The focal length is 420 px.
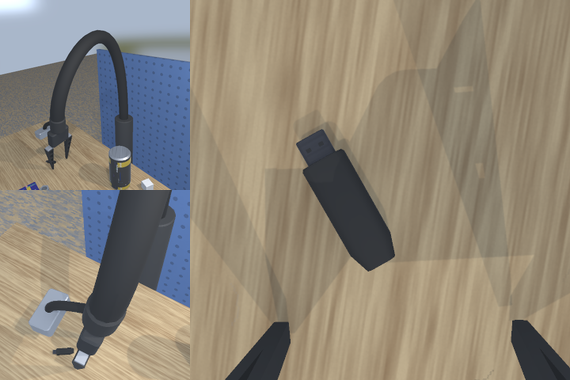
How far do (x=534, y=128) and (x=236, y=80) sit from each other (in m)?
0.083

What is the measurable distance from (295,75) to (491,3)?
5.7 centimetres

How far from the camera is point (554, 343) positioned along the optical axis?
119mm

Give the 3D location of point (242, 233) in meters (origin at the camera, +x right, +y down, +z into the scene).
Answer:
(-0.038, 0.012, 0.116)

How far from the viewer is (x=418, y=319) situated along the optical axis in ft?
0.388

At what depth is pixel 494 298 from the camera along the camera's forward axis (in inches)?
4.66

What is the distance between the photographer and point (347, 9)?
4.44 inches

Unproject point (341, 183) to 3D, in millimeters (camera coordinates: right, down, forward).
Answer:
(-10, -2, 108)

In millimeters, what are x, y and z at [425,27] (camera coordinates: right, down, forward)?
(12, -44, 113)

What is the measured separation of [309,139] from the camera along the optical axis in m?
0.110

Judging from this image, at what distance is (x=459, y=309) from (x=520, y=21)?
82mm

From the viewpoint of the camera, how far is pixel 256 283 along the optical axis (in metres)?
0.117

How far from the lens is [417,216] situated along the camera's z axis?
116mm

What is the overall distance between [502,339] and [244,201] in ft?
0.270

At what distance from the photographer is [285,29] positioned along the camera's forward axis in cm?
11.3

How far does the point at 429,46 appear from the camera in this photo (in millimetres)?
114
